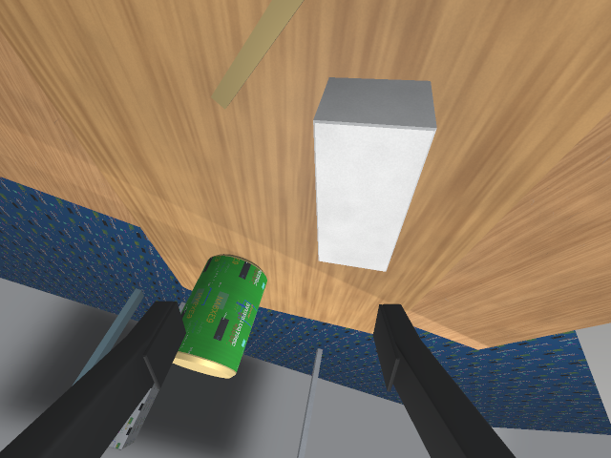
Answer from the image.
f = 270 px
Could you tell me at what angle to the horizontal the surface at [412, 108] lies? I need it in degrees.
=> 90
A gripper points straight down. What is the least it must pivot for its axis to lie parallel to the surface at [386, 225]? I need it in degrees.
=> 90
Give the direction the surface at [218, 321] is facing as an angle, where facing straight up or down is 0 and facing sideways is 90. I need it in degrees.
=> 90
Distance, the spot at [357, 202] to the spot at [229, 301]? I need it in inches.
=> 7.3
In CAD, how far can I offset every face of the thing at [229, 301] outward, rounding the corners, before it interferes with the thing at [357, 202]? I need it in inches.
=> 4.8
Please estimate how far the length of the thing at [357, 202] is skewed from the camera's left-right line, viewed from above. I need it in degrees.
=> 87
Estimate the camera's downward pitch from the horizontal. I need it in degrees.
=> 37
